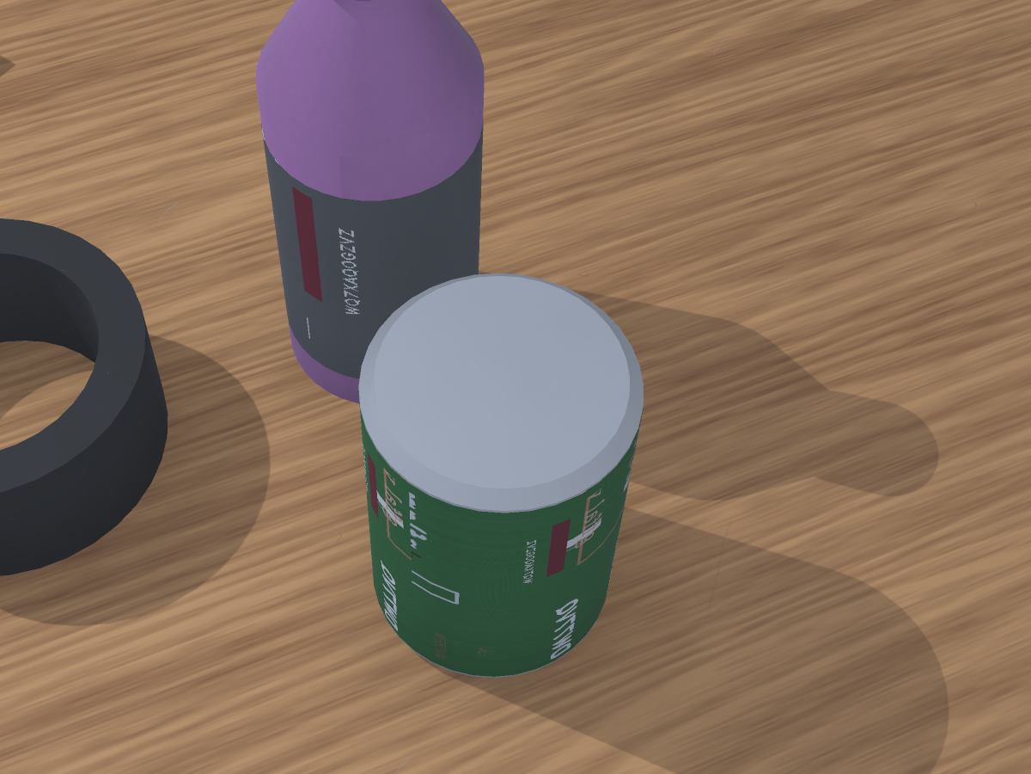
(1) Does the spot at pixel 353,442 lie farther from the camera than the spot at pixel 537,290? Return a boolean.
Solution: true
(2) Find the real distance, not the image one, between the spot at pixel 314,199 and the spot at pixel 28,511. Report lengths in inches.
Solution: They're about 4.9 inches apart.
(3) Check whether the distance from the camera to the spot at pixel 314,199 is below 8.2 inches. Return a boolean.
Solution: false
(4) The can at 497,469 or the spot at pixel 822,413: which one is farther away from the camera?
Solution: The spot at pixel 822,413, I'd say.
(5) The spot at pixel 537,290 and the can at 497,469: distance? Report lengths in inches.
Solution: I get 2.2 inches.
(6) Need depth of the spot at pixel 790,420 from the camera. Report lengths in inches.
Solution: I'd estimate 21.0 inches.
(7) Which is the far one, the spot at pixel 533,438 or the spot at pixel 28,511?
Solution: The spot at pixel 28,511 sits farther back.
